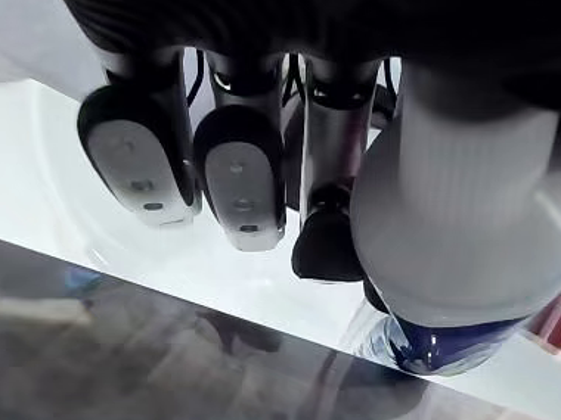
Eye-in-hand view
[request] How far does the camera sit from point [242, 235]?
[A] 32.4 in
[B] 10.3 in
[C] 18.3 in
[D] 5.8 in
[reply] D
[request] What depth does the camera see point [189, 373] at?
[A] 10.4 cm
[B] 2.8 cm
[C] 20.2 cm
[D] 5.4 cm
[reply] A
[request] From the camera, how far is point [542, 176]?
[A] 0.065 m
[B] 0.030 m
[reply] A
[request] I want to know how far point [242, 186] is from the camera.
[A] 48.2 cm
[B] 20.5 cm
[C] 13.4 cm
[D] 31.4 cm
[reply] C
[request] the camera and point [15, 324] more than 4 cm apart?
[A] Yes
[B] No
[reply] A
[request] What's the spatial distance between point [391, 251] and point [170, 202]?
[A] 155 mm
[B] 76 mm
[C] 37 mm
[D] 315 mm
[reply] B
